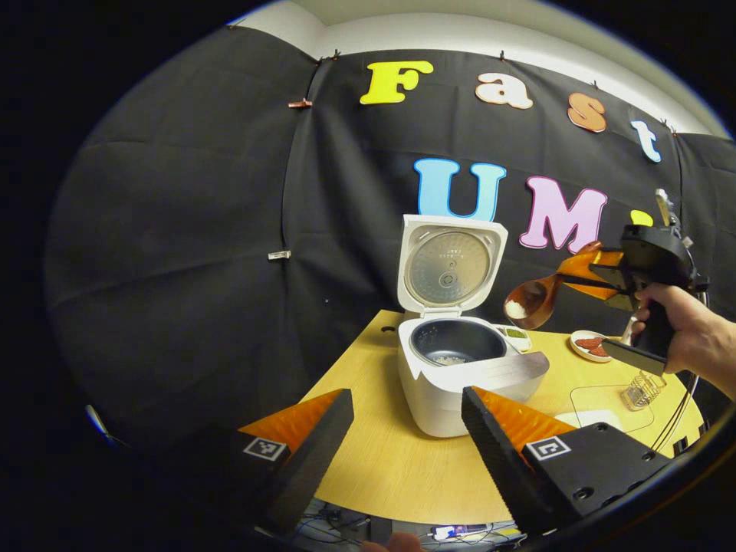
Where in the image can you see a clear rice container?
(605,410)

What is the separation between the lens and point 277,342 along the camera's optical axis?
97.2cm

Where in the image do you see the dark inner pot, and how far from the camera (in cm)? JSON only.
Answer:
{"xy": [456, 351], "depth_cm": 54.6}

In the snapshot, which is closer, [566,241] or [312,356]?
[566,241]

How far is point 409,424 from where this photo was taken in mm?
391

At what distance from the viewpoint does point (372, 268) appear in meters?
0.957

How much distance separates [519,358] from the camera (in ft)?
1.081

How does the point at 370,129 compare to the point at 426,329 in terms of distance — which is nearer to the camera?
the point at 426,329

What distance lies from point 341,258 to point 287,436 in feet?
2.979

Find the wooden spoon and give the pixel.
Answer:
[530, 301]

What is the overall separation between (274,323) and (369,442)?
2.387 feet

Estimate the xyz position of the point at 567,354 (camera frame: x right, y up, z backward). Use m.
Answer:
(0.635, -0.291, -0.558)

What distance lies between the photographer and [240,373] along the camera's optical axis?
781mm

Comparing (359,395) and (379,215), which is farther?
(379,215)

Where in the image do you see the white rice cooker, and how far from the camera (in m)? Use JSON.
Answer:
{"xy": [448, 399], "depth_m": 0.291}

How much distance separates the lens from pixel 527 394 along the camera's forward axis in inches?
11.78

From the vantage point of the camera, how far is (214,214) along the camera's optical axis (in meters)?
0.645

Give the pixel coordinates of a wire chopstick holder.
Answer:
(639, 389)

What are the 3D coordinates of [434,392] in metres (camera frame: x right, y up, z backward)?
(0.088, -0.186, -0.300)

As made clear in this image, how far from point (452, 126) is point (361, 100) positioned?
0.387 meters

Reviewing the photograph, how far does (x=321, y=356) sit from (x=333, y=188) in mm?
839

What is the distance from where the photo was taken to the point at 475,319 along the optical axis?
53.9 centimetres
